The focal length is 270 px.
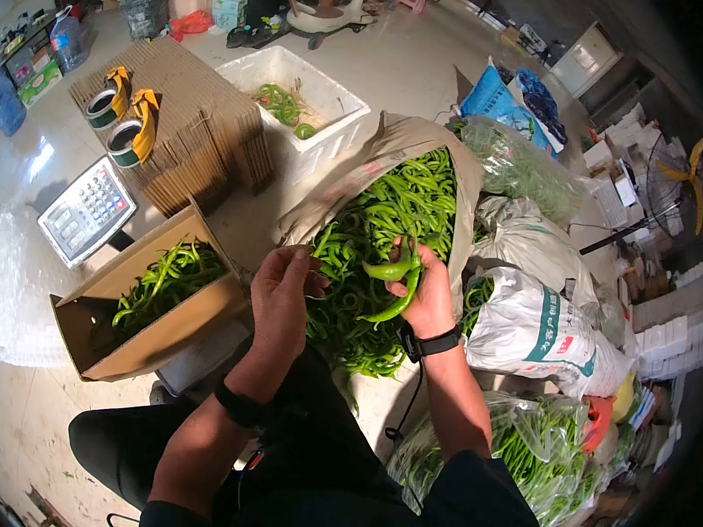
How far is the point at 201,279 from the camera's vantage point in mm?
506

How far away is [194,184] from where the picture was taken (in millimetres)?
592

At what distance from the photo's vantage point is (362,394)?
2.654 ft

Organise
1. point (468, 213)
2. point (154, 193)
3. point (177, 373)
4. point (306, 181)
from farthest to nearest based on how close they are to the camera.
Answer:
point (306, 181), point (468, 213), point (177, 373), point (154, 193)

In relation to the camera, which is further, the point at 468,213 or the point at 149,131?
the point at 468,213

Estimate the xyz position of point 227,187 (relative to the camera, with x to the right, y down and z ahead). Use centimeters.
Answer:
(-39.4, -24.2, 77.8)

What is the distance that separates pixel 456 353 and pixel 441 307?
77 millimetres

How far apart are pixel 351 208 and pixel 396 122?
51.6 cm

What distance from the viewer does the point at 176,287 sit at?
472mm

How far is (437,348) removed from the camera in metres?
0.36

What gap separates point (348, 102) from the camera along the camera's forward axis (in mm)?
857

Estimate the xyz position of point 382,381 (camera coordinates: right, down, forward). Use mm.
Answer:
(111, 390, 837)

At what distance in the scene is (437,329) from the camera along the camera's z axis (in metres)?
0.36

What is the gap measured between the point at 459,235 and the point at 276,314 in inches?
26.79

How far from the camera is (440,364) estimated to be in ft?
1.20

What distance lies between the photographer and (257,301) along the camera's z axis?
0.886ft

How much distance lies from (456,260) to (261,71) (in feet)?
3.43

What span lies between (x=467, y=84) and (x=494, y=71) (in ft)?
1.31

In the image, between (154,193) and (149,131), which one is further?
(154,193)

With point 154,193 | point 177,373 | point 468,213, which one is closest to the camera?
point 154,193

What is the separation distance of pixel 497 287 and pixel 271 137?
34.11 inches

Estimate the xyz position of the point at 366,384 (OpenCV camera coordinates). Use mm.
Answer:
(58, 391, 819)

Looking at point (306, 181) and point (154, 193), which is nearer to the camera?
point (154, 193)
